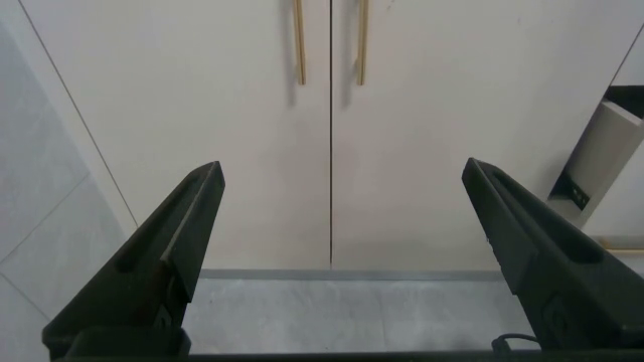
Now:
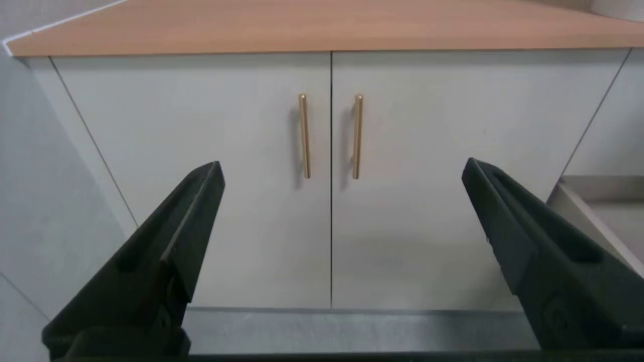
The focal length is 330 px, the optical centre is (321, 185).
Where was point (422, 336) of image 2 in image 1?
[433, 303]
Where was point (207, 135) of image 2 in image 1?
[181, 29]
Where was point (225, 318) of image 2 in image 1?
[213, 285]
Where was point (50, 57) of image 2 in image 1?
out of view
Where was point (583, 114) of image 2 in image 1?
out of view
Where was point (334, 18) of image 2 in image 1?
out of view
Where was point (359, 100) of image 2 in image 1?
out of view
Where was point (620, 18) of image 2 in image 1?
out of view
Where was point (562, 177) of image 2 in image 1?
[609, 89]
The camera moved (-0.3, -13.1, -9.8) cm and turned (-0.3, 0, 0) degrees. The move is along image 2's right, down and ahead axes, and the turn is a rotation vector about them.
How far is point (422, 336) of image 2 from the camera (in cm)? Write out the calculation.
Same point in image 1: (433, 303)
Lens distortion: small
Without the rotation = (433, 303) rotated by (0.3, 0, 0) degrees = (433, 301)
Parallax in y = 301 - 336 = -35 px
Pixels from centre = 301 - 185 = 116 px
Depth = (focal length * move down - pixels from centre * move ahead) / parallax = (330 * (-13.1) - 116 * (-9.8)) / (-35) = (-4323 - (-1136.8)) / (-35) = -3186.2 / (-35) = 91.0 cm
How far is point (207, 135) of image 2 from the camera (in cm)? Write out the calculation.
Same point in image 1: (181, 29)
Lens distortion: small
Without the rotation = (181, 29) rotated by (0.3, 0, 0) degrees = (181, 27)
Parallax in y = 27 - 135 = -108 px
Pixels from centre = 27 - 185 = -158 px
Depth = (focal length * move down - pixels from centre * move ahead) / parallax = (330 * (-13.1) - (-158) * (-9.8)) / (-108) = (-4323 - 1548.4) / (-108) = -5871.4 / (-108) = 54.4 cm
